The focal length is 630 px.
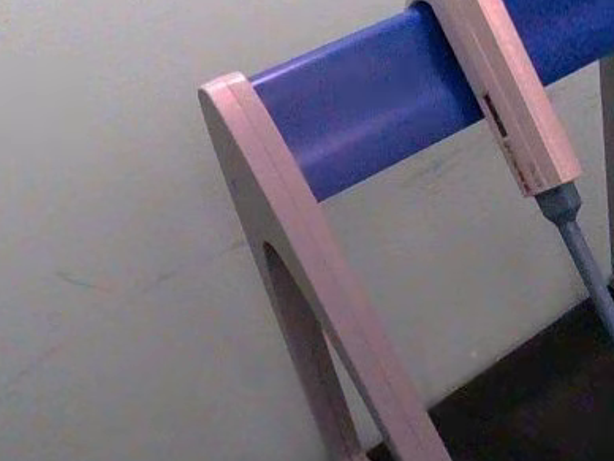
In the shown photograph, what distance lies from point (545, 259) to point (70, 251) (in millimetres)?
339

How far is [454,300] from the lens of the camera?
1.491 ft

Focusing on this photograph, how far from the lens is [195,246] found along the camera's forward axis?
38.9 cm

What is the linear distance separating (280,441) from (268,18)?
285mm

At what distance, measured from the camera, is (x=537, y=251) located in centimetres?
47.3

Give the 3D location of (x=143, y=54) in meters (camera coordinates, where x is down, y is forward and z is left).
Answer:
(-0.099, 0.349, 0.093)

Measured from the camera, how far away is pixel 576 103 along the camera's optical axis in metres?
0.46

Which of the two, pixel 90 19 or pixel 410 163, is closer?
pixel 90 19

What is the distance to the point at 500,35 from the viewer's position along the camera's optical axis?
206mm

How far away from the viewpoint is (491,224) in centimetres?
45.7

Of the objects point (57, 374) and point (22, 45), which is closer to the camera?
point (22, 45)

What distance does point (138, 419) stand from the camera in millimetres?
404

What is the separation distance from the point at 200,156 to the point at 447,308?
20.9 centimetres

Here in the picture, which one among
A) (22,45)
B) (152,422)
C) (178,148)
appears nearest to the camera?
(22,45)

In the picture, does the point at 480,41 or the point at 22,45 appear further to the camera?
the point at 22,45

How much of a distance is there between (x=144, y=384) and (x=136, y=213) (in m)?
0.11

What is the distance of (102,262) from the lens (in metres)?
0.37

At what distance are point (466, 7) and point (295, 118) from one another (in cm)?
6.9

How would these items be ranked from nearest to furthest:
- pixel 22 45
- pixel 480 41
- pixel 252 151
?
pixel 252 151 → pixel 480 41 → pixel 22 45

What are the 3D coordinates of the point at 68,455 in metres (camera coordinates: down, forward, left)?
(0.144, 0.394, 0.152)

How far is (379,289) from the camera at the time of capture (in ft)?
1.43

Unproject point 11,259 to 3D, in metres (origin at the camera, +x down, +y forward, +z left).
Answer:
(0.016, 0.352, 0.169)

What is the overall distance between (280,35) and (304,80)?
186mm
